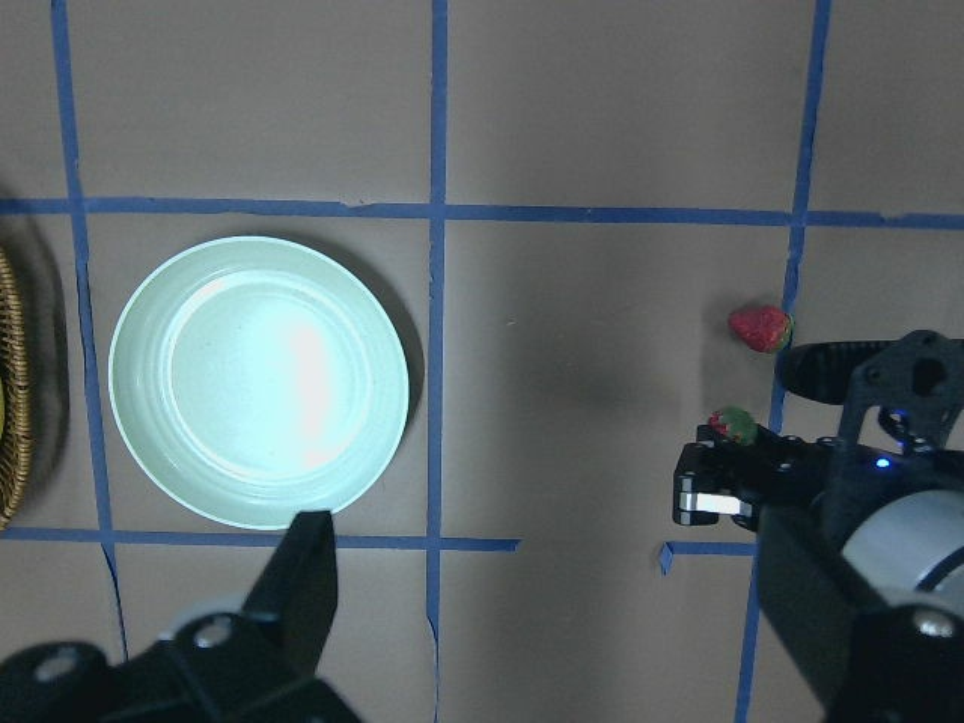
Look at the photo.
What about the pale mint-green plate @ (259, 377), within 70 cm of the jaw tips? Yep
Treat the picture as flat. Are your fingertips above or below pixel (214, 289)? Below
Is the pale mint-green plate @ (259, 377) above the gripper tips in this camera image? Yep
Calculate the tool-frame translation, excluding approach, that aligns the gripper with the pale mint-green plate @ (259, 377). 18.0 cm left; 4.1 cm down
